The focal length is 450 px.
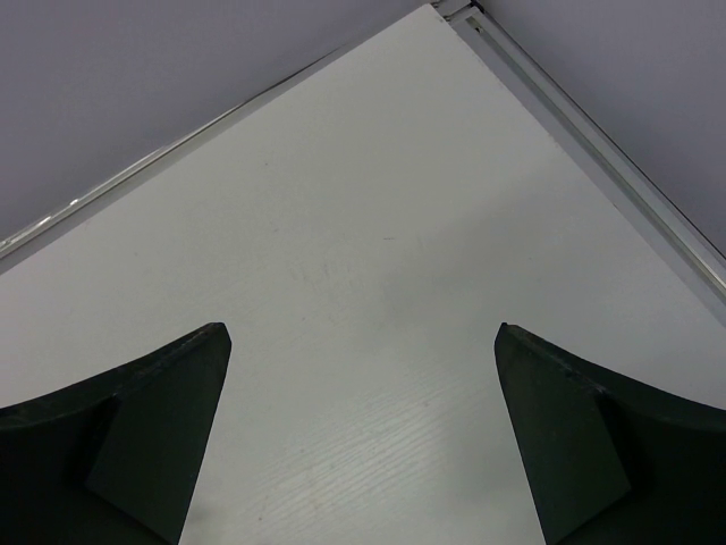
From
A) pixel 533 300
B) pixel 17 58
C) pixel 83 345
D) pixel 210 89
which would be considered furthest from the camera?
pixel 210 89

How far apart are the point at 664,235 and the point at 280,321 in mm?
344

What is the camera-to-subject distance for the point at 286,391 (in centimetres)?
40.0

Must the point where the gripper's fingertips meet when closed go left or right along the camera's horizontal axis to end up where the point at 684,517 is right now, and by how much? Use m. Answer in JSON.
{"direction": "right", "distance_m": 0.045}

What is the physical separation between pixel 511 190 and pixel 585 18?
0.513 ft

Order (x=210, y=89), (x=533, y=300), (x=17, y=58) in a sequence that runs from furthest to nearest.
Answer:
(x=210, y=89), (x=17, y=58), (x=533, y=300)

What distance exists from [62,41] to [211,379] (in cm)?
45.3

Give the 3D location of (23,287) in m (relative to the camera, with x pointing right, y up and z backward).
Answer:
(-0.414, -0.021, -0.545)

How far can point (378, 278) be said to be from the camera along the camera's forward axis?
0.411 meters

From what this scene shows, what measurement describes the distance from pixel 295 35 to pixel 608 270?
1.385 ft

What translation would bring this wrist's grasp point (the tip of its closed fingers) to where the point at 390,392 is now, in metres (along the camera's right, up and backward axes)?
(0.026, -0.080, -0.224)

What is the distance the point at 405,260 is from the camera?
1.344 ft

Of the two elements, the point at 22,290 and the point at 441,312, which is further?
the point at 22,290

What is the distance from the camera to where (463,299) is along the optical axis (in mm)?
382

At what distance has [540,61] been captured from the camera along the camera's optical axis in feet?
1.547

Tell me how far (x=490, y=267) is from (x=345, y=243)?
0.138 meters

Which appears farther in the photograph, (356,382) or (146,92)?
(146,92)

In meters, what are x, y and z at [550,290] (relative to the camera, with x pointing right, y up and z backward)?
(0.156, -0.016, -0.363)

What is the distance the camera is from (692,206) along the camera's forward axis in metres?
0.382

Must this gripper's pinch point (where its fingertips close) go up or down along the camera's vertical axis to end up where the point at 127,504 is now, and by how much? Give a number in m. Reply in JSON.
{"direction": "down", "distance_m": 0.027}

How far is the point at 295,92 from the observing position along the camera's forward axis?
52.4 cm

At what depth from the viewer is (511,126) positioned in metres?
0.425

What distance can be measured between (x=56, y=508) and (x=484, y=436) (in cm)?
31.8

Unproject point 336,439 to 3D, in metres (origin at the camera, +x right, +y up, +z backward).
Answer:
(-0.019, -0.141, -0.372)

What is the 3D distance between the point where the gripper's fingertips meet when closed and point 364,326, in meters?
0.252

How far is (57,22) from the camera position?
0.410 m

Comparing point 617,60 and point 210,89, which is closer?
point 617,60
